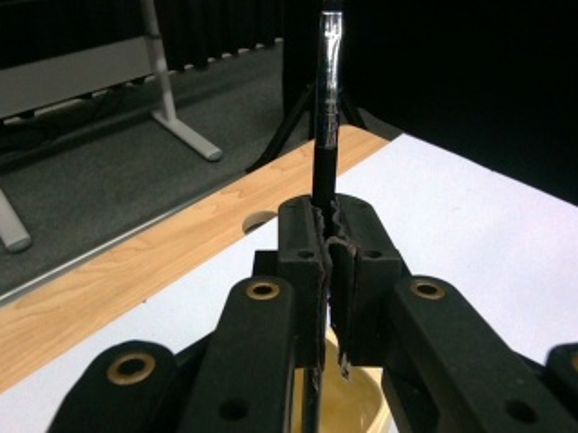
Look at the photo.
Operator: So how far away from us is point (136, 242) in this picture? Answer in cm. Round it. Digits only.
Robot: 41
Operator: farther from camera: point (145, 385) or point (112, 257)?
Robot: point (112, 257)
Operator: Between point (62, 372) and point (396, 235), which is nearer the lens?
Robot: point (62, 372)
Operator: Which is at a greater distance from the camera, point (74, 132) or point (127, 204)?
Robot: point (74, 132)
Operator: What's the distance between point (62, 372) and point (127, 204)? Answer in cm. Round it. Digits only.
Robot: 118
